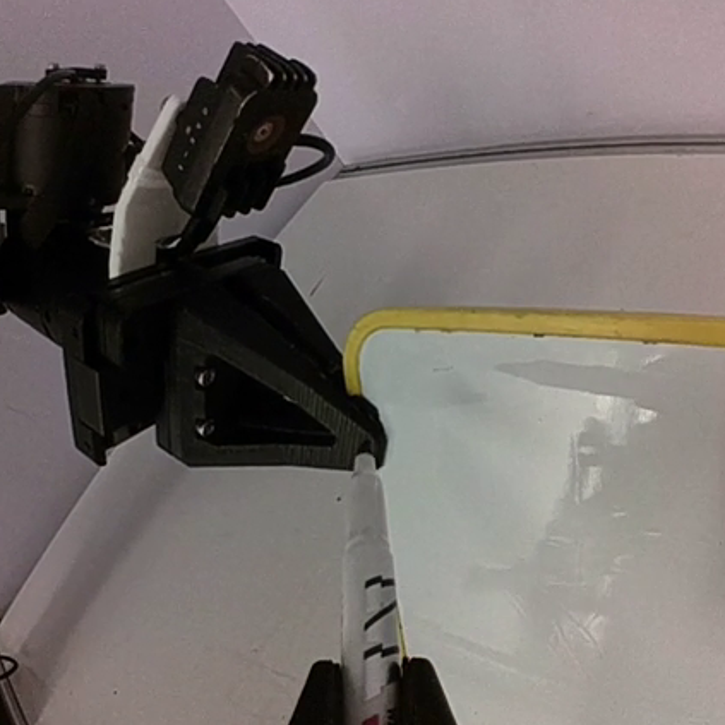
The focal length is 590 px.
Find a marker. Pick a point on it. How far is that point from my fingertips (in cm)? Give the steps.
Where the fingertips would meet: pixel (387, 678), depth ≈ 9.4 cm
Marker: pixel (369, 563), depth ≈ 10.8 cm
Ahead = object depth − fingertip depth = 10.8 − 9.4 = 1.4 cm
Right of the fingertips ≈ -0.3 cm
Down from the fingertips ≈ -1.7 cm
Straight-line distance = √(ahead² + right² + down²) = √(1.4² + (-0.3)² + (-1.7)²) = 2.2 cm
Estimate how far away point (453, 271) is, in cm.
49.2
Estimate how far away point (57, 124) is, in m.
0.188
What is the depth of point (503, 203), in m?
0.517
